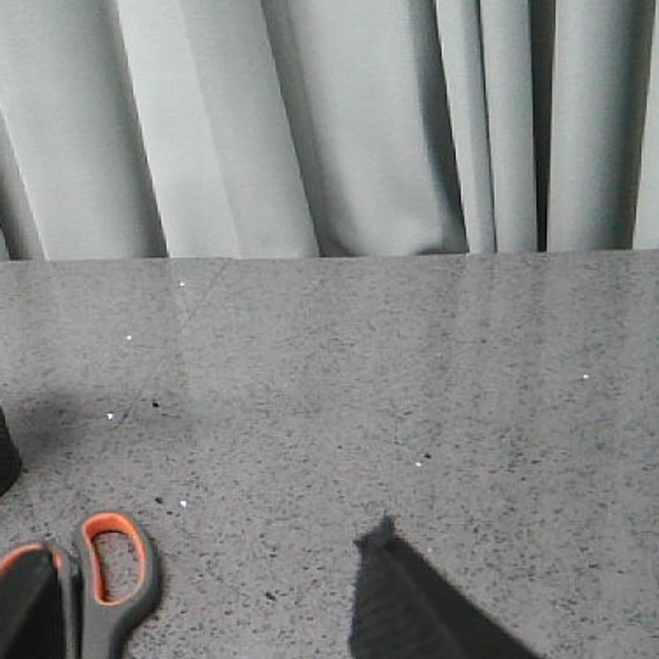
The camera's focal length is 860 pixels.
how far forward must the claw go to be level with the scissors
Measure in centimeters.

20.3cm.

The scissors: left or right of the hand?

Left.

